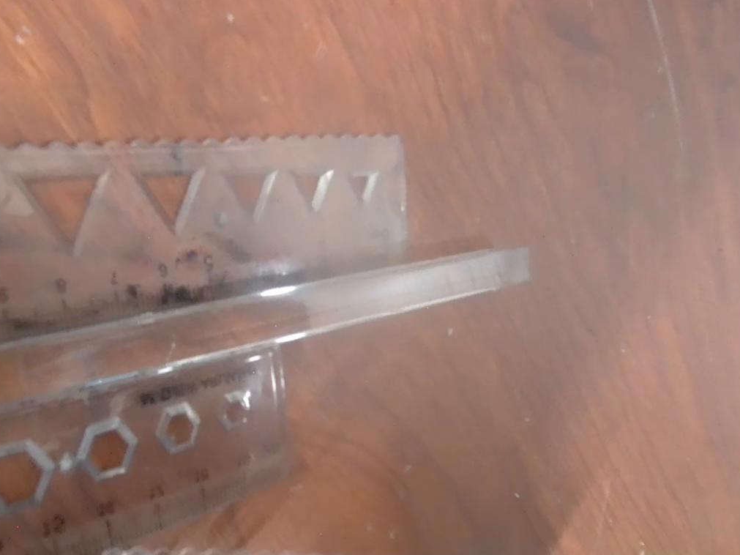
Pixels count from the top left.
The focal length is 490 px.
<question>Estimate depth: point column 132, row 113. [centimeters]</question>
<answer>~8.5 centimeters</answer>
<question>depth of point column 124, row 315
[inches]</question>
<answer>~3.3 inches</answer>
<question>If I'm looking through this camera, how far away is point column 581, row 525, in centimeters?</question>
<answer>~19.9 centimeters</answer>
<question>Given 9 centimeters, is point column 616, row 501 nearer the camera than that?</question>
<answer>No</answer>
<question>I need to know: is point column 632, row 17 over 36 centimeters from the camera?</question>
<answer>No</answer>
